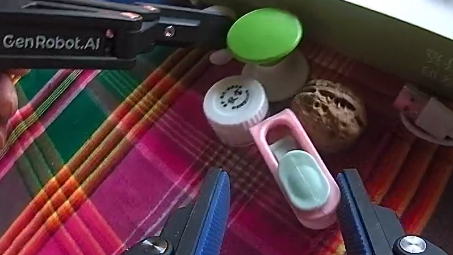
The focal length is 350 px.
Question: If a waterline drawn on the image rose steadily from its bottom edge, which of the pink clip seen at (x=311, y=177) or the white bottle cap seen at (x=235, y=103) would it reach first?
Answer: The pink clip.

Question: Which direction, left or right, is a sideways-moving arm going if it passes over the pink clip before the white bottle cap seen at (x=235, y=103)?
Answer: Left.

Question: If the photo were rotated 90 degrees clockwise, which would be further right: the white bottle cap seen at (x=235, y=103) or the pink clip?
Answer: The white bottle cap.

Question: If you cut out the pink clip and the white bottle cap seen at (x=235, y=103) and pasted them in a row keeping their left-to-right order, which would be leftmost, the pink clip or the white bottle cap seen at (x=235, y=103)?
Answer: The white bottle cap.

